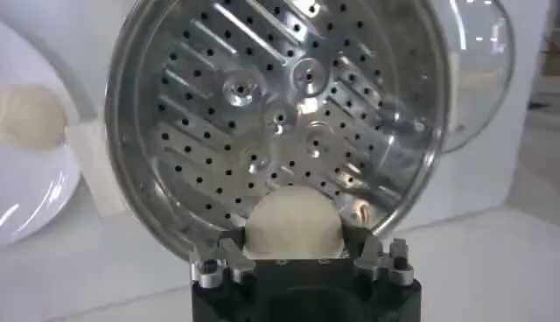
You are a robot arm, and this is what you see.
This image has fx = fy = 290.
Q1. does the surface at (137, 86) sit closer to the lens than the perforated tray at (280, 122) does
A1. yes

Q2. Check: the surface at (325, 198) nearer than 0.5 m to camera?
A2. yes

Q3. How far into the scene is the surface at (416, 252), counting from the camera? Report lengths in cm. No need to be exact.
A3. approximately 54 cm

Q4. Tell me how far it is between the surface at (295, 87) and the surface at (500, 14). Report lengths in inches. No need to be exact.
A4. approximately 19 in

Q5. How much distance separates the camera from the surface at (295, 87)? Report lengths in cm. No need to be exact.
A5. approximately 30 cm

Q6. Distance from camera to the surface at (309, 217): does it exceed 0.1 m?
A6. yes

